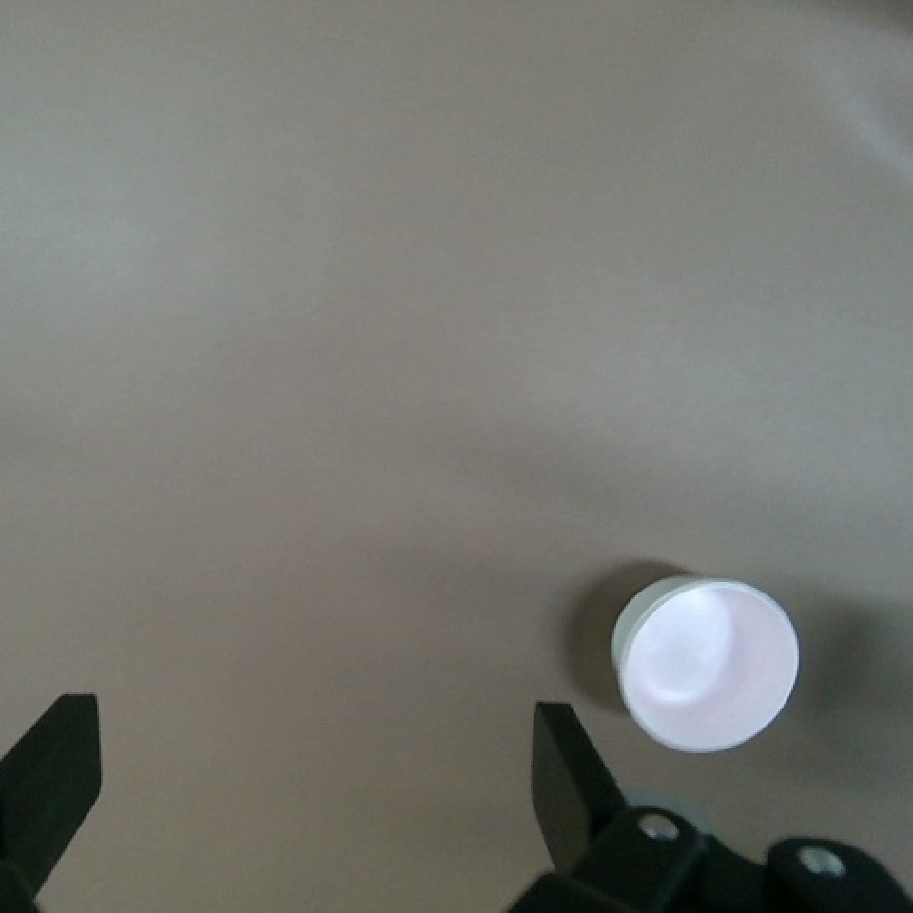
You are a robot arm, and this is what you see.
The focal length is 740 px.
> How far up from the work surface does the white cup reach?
I'd say 42 mm.
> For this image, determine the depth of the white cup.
Approximately 520 mm.
